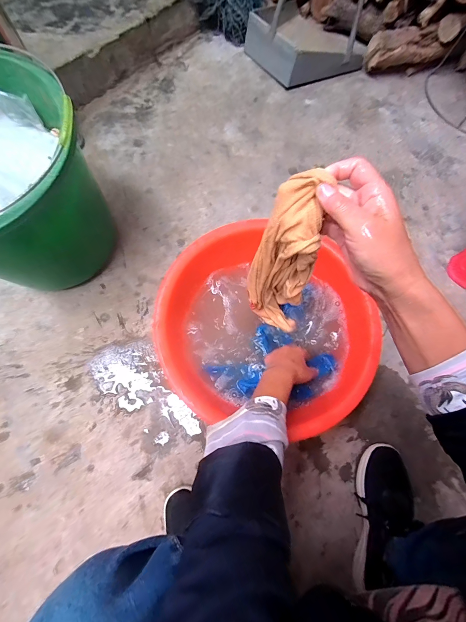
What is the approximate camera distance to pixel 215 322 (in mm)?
580

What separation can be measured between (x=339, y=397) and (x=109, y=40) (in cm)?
109.1

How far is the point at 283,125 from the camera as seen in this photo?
2.730 ft

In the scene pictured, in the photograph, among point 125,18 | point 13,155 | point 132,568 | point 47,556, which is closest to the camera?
point 132,568

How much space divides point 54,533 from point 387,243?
69.5 centimetres

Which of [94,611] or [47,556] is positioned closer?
[94,611]

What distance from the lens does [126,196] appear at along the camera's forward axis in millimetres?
711

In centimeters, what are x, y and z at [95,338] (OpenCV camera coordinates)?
(-30.9, 6.2, 60.4)

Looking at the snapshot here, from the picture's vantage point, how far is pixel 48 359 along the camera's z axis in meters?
0.586

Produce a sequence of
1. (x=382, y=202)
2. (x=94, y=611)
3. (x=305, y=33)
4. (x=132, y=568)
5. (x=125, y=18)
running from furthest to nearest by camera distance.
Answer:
1. (x=305, y=33)
2. (x=125, y=18)
3. (x=382, y=202)
4. (x=132, y=568)
5. (x=94, y=611)

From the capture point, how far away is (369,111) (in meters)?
0.861

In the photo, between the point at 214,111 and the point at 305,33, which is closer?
the point at 214,111

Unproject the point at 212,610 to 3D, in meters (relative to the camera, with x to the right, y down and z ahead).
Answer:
(-0.012, 0.173, 0.156)

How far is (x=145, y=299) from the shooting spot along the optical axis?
25.04 inches

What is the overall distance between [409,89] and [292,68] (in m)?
0.394

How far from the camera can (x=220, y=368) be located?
1.767 ft

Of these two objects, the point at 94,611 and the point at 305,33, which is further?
the point at 305,33

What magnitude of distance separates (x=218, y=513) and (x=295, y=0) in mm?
1487

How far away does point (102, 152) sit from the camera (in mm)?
758

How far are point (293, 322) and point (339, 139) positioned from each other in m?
0.632

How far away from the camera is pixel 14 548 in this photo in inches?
19.00

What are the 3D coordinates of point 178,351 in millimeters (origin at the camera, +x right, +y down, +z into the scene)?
(-100, 75, 496)

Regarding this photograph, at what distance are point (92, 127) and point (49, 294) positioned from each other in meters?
0.511
